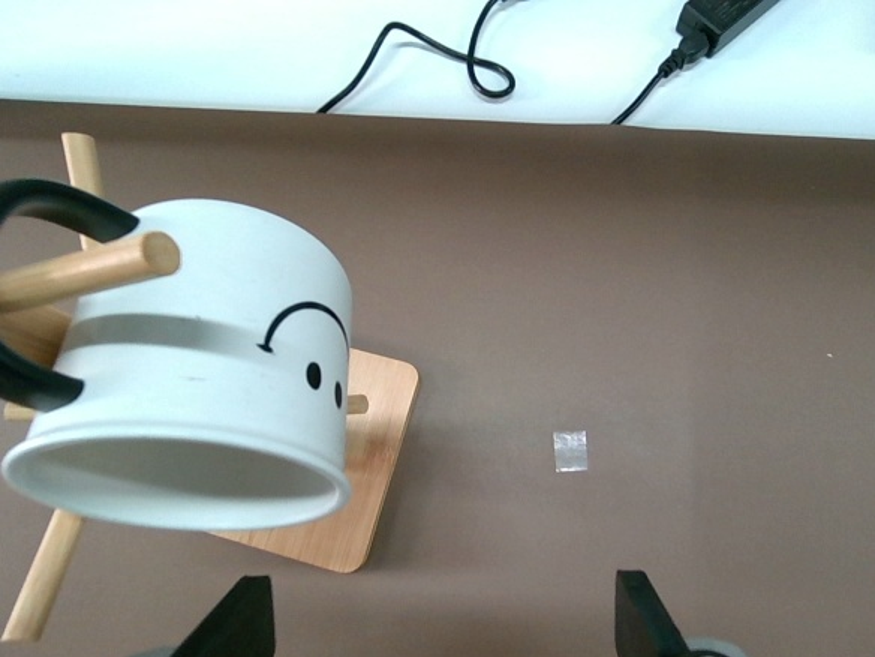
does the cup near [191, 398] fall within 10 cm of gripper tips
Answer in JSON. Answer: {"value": true}
